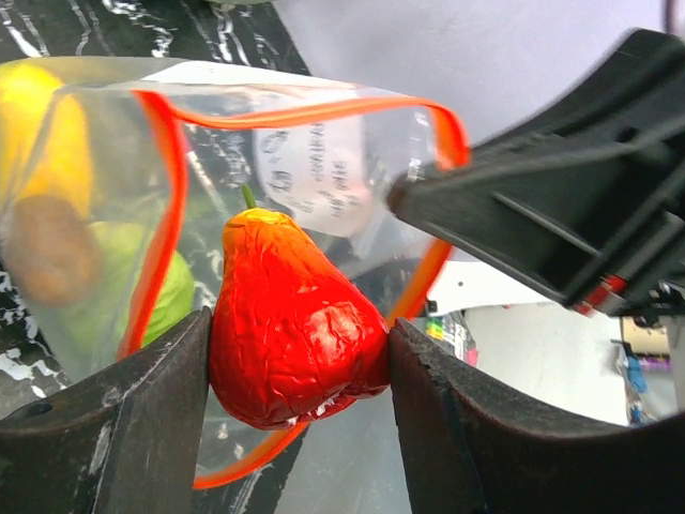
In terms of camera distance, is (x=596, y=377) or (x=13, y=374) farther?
(x=596, y=377)

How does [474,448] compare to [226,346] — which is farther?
[226,346]

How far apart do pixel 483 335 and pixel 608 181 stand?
285.3 centimetres

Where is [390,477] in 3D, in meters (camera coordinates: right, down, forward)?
(0.072, 0.340, 0.716)

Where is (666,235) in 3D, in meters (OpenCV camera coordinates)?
(0.119, -0.008, 0.179)

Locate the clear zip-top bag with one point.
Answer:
[106,214]

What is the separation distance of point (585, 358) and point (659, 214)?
2727mm

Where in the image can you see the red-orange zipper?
(178,193)

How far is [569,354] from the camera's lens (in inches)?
102.74

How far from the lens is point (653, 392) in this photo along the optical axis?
2365 mm

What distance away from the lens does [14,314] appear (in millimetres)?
304

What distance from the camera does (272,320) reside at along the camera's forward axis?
0.406 ft

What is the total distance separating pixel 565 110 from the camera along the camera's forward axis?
0.616ft

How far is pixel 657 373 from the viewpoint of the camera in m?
2.423

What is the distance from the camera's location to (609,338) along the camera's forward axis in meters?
2.599

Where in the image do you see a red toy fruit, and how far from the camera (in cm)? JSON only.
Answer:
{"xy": [293, 322], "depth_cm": 12.3}

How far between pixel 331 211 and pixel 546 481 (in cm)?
13.9

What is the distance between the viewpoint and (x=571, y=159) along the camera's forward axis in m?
0.168

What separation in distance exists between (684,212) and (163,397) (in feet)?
0.626

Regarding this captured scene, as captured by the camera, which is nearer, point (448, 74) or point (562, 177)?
point (562, 177)
